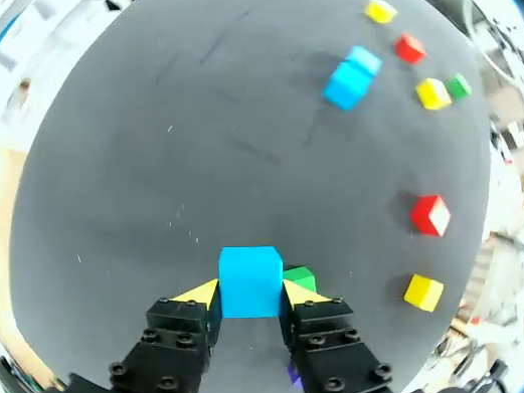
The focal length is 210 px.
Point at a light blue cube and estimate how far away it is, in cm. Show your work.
Position in the image: (250, 280)
Endpoints: (219, 282), (282, 282)
Size in pixels = 282 - 219 = 63 px
Physical size: about 3.1 cm
Depth = focal length * physical size / size in pixels = 210 * 3.1 / 63 = 10.3 cm
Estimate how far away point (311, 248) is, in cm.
17.3
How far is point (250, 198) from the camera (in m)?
0.175
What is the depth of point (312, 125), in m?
0.178
